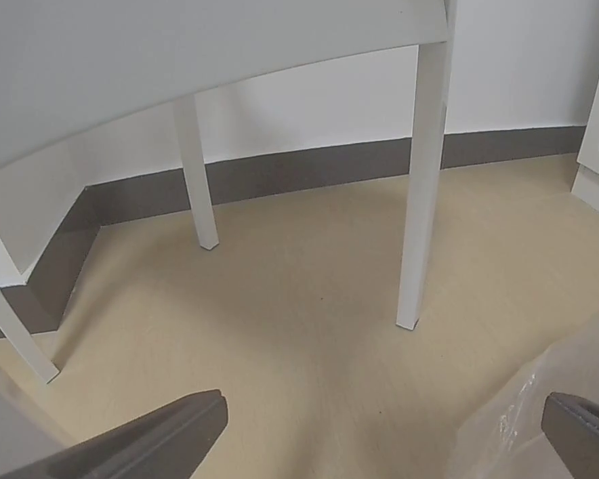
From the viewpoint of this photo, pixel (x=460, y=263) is 53 centimetres away.
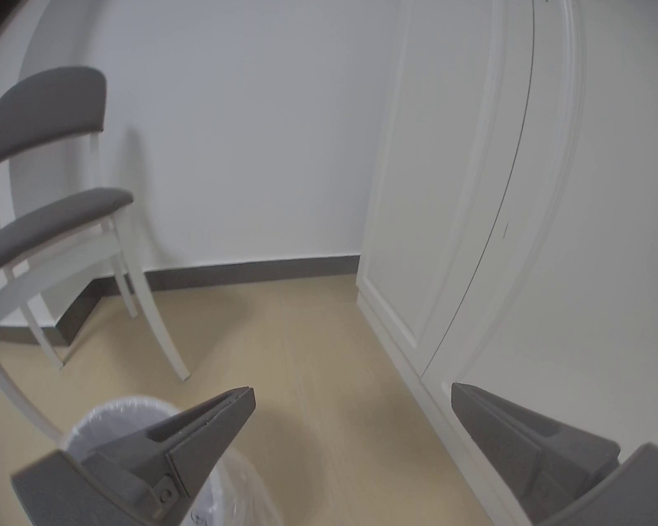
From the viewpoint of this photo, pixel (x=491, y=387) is 24 centimetres away.
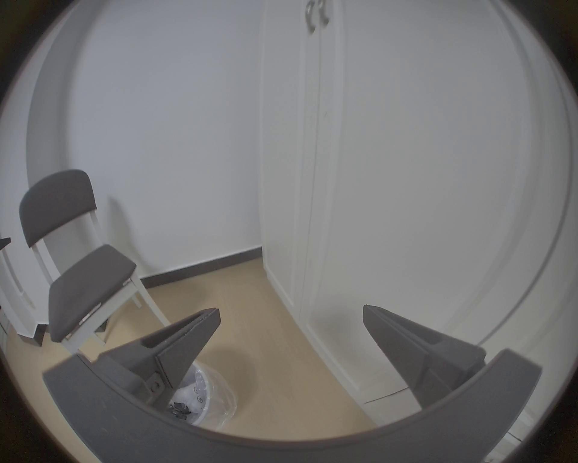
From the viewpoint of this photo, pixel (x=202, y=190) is 74 centimetres away.
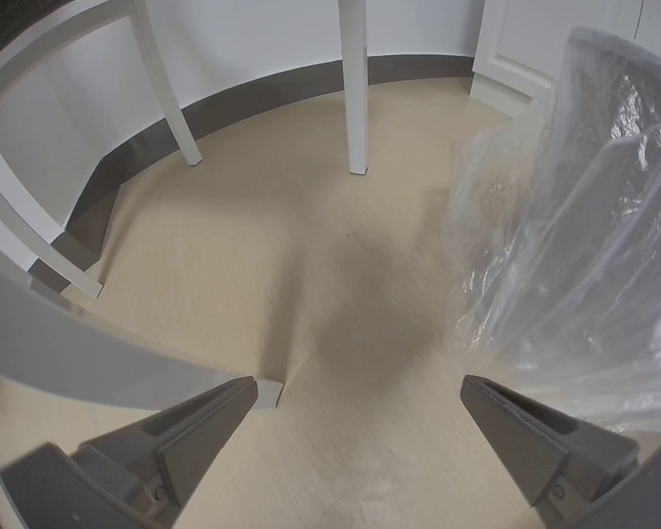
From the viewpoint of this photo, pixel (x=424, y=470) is 14 centimetres away.
